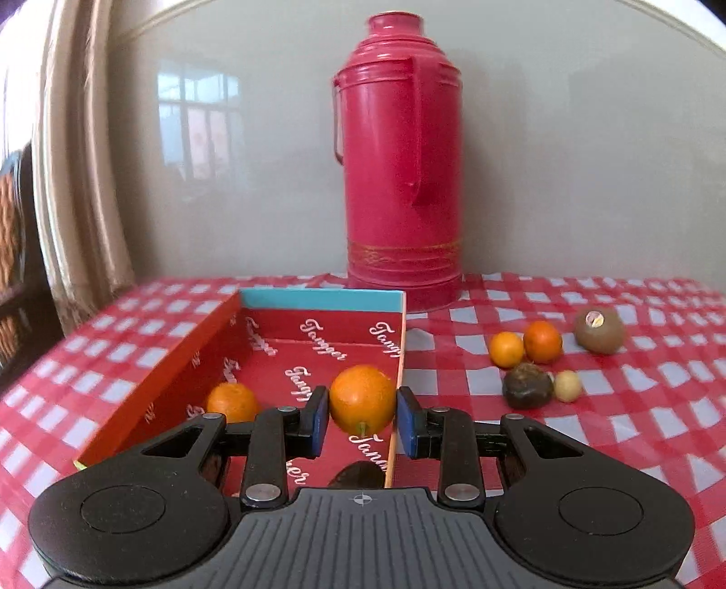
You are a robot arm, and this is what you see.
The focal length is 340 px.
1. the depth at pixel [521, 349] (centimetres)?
26.9 centimetres.
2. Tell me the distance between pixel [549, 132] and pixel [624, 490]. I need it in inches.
20.5 inches.
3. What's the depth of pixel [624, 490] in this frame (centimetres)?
4.9 centimetres.
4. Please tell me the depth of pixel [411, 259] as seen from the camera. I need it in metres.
0.364 metres.
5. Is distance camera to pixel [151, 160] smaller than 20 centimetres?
No.
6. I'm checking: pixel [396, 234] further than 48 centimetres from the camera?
No.
